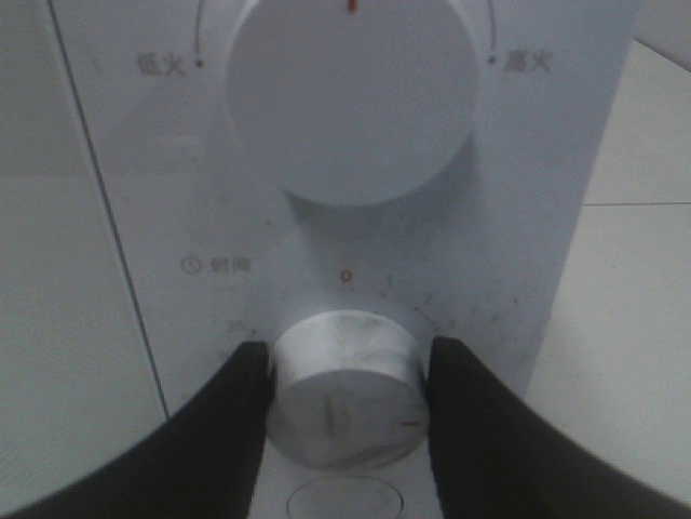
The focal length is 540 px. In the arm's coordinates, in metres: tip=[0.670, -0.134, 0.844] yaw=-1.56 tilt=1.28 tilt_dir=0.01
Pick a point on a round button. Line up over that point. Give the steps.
Round button: pixel (346, 503)
Going straight down, the gripper lands at: (346, 378)
Gap right in the image ≈ 0.002 m
Gap up in the image ≈ 0.002 m
Image right, in the arm's axes = (cos(yaw), sin(yaw)) = (cos(-1.56), sin(-1.56)) = (0.011, -1.000)
Image up, in the arm's axes = (-sin(yaw), cos(yaw)) = (1.000, 0.011)
Move = gap right · image right + gap up · image up = 0.002 · (0.011, -1.000) + 0.002 · (1.000, 0.011) = (0.002, -0.002) m
Target = tip + move = (0.670, -0.134) + (0.002, -0.002) = (0.672, -0.136) m
Distance to move = √(0.002² + (-0.002)²) = 0.003 m
Lined up to begin with (within 0.02 m)? 0.003 < 0.02, so yes
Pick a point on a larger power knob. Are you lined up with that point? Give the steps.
Larger power knob: pixel (350, 97)
Going straight down, the gripper lands at: (346, 378)
Gap right in the image ≈ -0.001 m
Gap up in the image ≈ 0.005 m
Image right, in the arm's axes = (cos(yaw), sin(yaw)) = (cos(-1.56), sin(-1.56)) = (0.011, -1.000)
Image up, in the arm's axes = (-sin(yaw), cos(yaw)) = (1.000, 0.011)
Move = gap right · image right + gap up · image up = -0.001 · (0.011, -1.000) + 0.005 · (1.000, 0.011) = (0.005, 0.001) m
Target = tip + move = (0.670, -0.134) + (0.005, 0.001) = (0.675, -0.133) m
Distance to move = √(0.005² + 0.001²) = 0.005 m
Lined up (within 0.02 m)? 0.005 < 0.02, so yes
